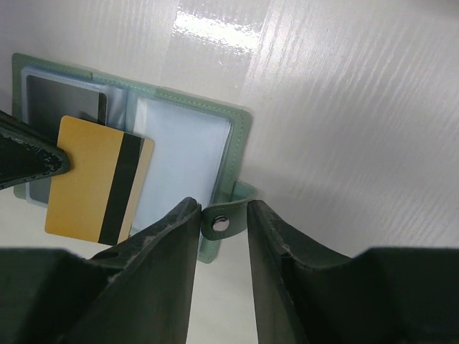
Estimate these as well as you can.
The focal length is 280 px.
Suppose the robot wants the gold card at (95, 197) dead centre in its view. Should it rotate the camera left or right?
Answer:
Left
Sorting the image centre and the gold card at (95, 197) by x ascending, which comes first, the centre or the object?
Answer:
The object
